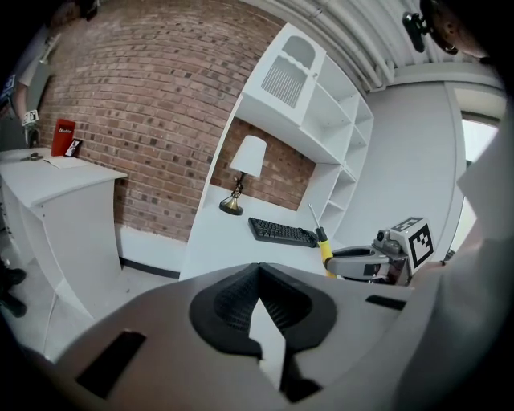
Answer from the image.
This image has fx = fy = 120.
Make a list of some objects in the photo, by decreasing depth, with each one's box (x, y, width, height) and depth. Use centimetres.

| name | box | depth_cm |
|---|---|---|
| table lamp | [219, 136, 48, 79] | 52.6 |
| black keyboard | [248, 218, 69, 29] | 45.8 |
| white desk | [180, 185, 145, 95] | 34.3 |

